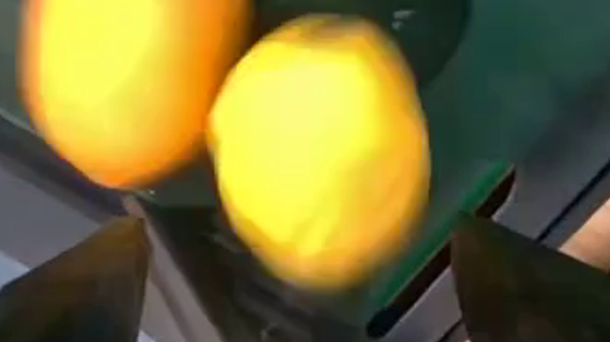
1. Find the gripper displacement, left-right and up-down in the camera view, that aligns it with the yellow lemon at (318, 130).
Right 0.003 metres, then up 0.014 metres.
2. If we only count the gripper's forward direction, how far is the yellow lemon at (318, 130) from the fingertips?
0.017 metres.
